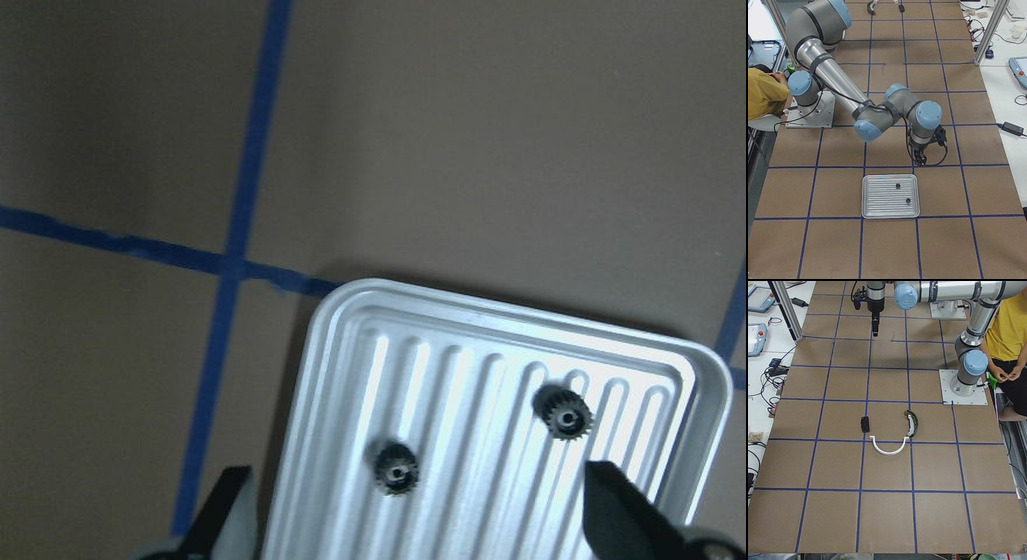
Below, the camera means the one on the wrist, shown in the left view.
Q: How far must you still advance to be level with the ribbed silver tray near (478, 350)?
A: 3.7 inches
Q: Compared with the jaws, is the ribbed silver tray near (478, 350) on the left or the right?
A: right
